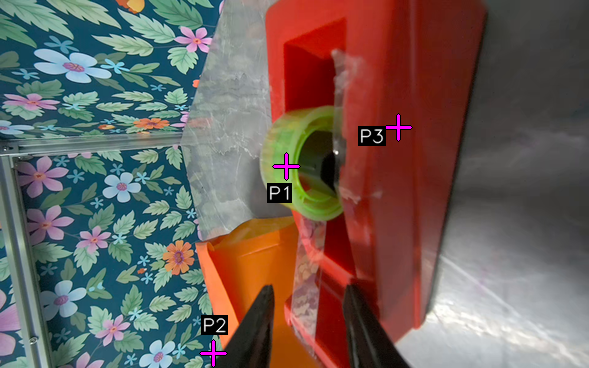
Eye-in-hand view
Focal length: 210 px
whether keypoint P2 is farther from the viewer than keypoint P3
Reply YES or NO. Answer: YES
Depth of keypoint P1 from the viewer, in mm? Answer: ~68 mm
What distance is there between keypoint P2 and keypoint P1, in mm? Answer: ~923 mm
